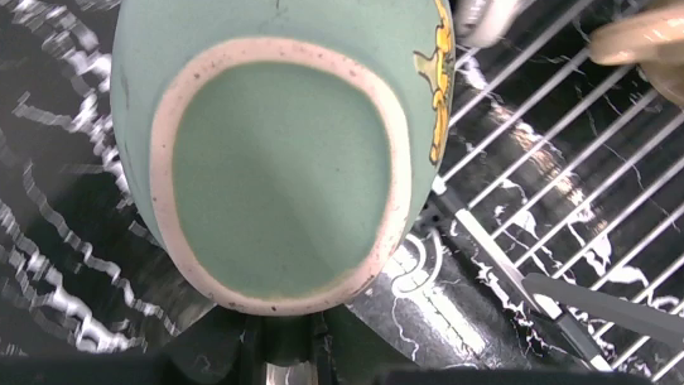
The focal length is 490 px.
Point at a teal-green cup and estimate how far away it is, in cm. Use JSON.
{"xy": [284, 66], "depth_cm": 6.9}
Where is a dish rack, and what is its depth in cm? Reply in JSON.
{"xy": [598, 165], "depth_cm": 34.9}
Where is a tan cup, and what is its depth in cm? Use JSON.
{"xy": [656, 39], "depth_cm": 24.9}
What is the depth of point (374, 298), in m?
0.349
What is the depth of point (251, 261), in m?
0.084
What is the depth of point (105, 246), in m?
0.340
